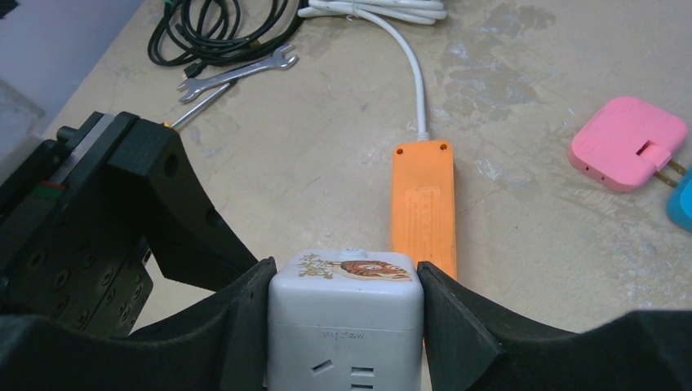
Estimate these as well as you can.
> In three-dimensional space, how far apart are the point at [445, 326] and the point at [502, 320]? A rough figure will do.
Approx. 2 centimetres
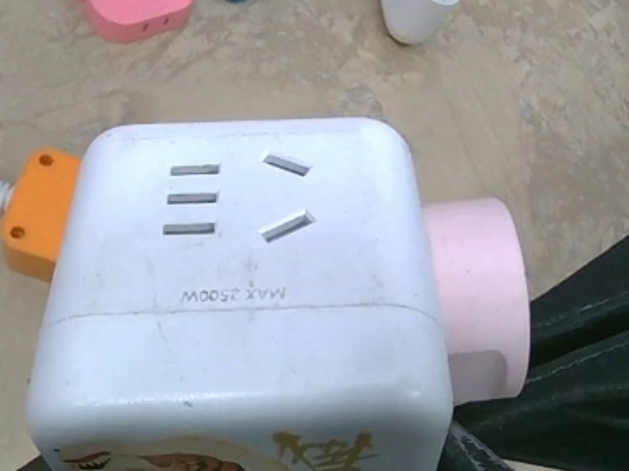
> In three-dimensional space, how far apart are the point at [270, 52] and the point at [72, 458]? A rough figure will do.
Approx. 36 centimetres
